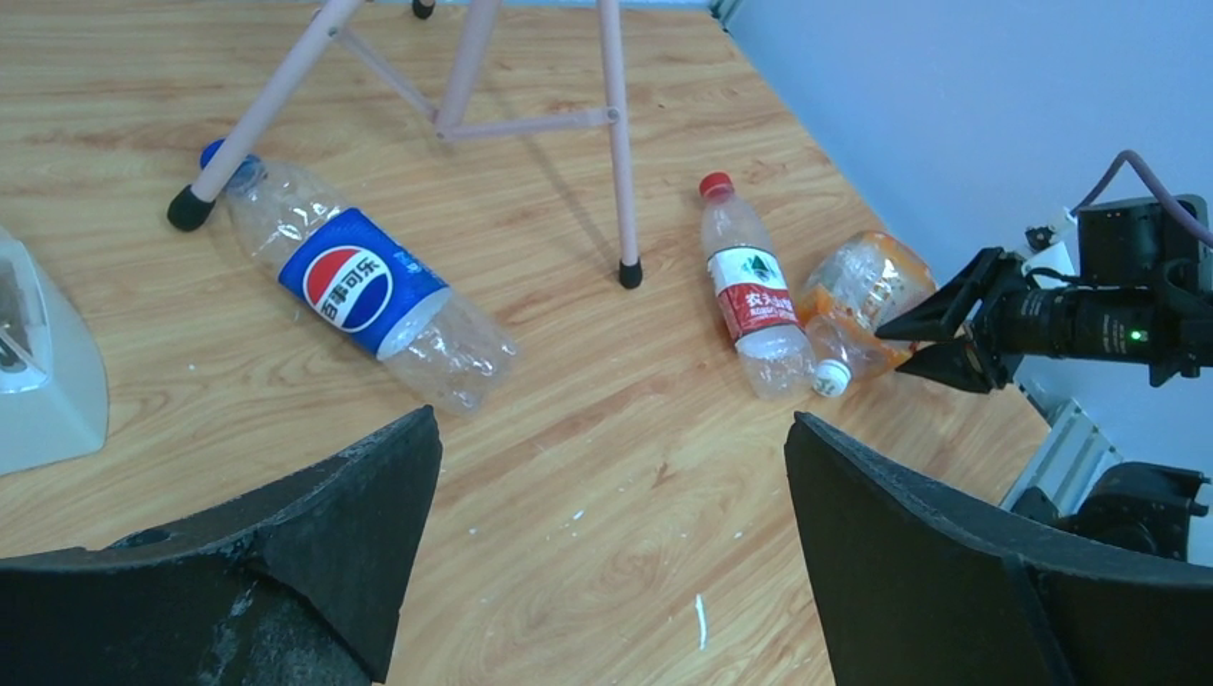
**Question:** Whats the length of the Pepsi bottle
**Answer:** 0.210 m.

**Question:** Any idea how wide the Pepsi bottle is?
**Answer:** 0.063 m.

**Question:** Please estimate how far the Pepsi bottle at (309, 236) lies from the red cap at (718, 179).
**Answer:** 0.377 m.

